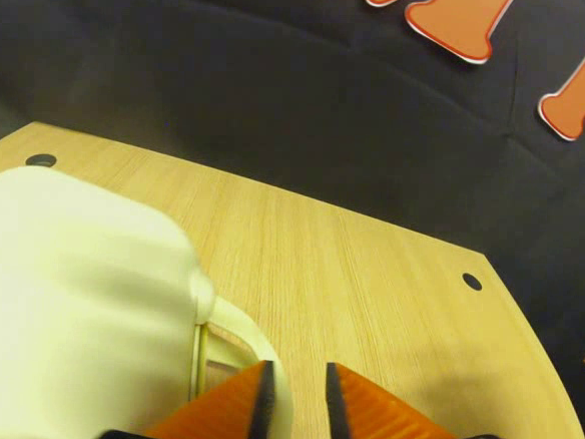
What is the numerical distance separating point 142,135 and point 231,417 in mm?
559

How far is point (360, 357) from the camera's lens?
14.06 inches

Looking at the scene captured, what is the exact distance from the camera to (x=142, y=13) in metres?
0.35

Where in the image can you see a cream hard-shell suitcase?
(36, 314)

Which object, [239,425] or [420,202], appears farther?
[420,202]

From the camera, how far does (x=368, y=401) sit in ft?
0.34

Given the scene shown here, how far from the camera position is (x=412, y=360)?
37.4cm

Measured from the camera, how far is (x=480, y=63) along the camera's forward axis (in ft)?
1.30

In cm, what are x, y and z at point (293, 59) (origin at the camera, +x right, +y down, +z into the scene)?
(-0.2, -27.4, 43.0)

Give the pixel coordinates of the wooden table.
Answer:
(368,263)

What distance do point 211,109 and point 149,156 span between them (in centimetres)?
15.4

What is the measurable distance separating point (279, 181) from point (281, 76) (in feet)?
0.75

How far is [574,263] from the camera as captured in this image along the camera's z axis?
0.55 m

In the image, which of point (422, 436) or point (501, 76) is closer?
point (422, 436)

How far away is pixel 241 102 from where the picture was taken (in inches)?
19.00

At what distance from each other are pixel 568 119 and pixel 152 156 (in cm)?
78.3

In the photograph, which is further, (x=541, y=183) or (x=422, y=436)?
(x=541, y=183)

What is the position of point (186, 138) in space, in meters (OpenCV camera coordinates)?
(-0.187, -0.163, 0.531)

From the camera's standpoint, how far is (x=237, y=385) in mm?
118
